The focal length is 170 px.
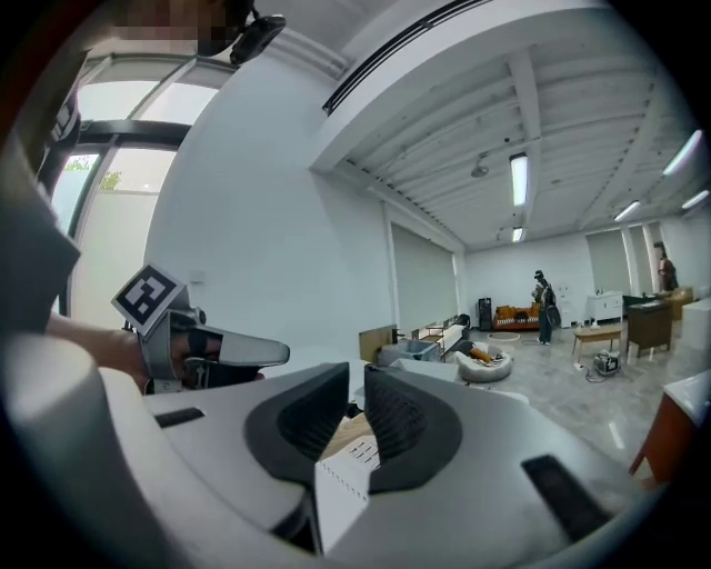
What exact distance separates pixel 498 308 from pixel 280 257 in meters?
5.75

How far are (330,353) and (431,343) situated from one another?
119.4 centimetres

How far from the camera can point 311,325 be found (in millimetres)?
1313

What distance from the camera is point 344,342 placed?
150.5 cm

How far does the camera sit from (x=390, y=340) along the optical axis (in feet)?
6.08

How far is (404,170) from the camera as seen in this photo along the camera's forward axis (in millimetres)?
1863

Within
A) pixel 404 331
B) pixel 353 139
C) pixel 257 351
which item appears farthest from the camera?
pixel 404 331

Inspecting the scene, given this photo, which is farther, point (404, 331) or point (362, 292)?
point (404, 331)

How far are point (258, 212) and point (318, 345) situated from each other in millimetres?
1155

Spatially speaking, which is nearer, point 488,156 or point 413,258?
point 488,156

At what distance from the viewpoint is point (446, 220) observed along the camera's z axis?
10.728ft

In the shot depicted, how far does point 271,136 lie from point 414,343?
8.683 ft

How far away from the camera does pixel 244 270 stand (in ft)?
3.37

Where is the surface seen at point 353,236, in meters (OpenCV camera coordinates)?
(-0.039, -0.475, 1.760)

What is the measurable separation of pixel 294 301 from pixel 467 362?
245.2cm

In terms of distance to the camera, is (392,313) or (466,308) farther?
(466,308)

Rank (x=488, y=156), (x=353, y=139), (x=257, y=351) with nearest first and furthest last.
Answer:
(x=257, y=351)
(x=353, y=139)
(x=488, y=156)

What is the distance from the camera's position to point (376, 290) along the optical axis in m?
1.89

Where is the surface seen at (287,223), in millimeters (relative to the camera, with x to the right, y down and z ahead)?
(-575, -462, 1270)

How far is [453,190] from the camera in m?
2.22

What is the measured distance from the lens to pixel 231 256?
0.97 metres

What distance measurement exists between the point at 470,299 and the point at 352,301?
496.8cm

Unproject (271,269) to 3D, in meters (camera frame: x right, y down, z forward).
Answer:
(-0.633, -0.080, 1.153)
